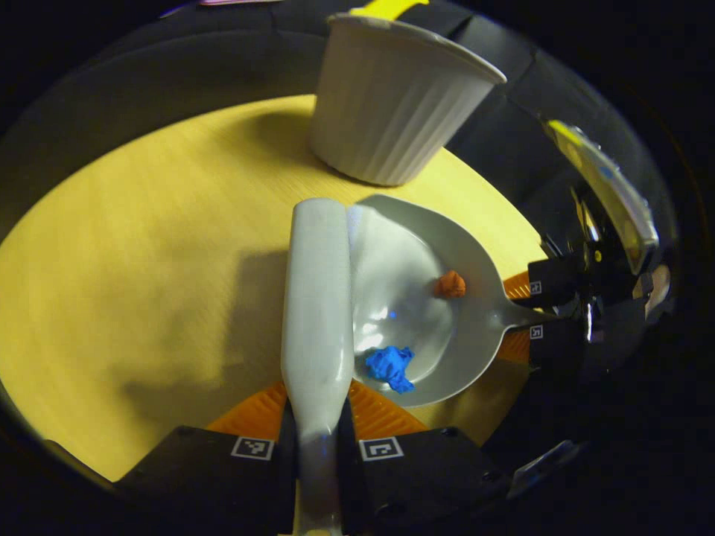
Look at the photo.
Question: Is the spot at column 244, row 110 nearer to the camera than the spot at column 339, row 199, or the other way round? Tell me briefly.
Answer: The spot at column 339, row 199.

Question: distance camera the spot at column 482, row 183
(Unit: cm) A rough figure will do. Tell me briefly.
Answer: Roughly 42cm.

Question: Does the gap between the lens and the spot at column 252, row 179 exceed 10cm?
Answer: Yes.

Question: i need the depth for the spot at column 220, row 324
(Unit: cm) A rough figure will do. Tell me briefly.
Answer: I'd say 18cm.

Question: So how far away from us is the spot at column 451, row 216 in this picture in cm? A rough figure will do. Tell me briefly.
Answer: Somewhere near 32cm.

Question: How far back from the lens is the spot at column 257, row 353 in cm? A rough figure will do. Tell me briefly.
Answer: The depth is 18cm.

